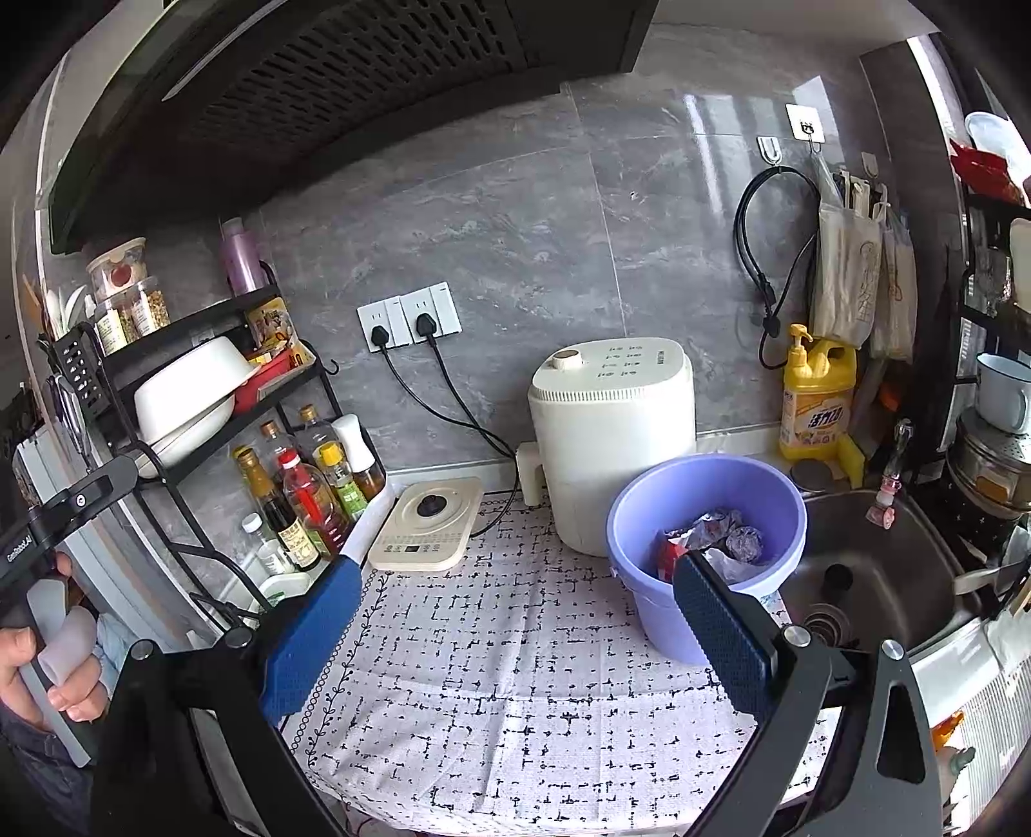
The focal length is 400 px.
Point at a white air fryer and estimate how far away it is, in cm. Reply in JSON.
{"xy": [610, 405], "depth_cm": 40.6}
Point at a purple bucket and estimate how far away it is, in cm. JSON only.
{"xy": [682, 489], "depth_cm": 41.8}
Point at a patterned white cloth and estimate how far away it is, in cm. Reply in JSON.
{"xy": [495, 696], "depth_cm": 37.7}
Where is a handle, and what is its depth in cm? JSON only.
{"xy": [524, 451], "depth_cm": 59.5}
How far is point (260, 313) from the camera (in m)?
0.613
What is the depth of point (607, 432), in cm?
42.1
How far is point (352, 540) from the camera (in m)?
0.643
